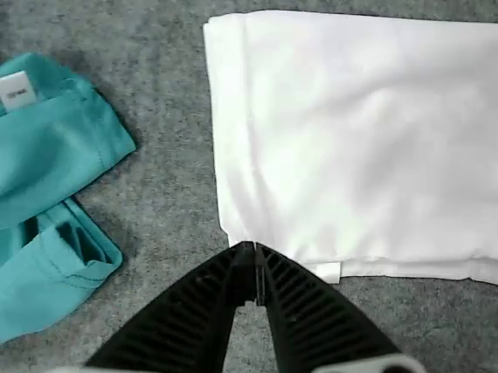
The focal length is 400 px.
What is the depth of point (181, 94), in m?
0.222
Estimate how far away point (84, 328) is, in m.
0.236
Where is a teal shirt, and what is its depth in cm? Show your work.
Location: (52, 158)
Edges: (68, 68), (68, 314)
Size in pixels = 314 − 68 = 246 px
Physical size ≈ 13.1 cm
Depth = focal length × physical size ÷ size in pixels = 400 × 13.1 ÷ 246 = 21.3 cm
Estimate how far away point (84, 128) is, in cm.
20.2
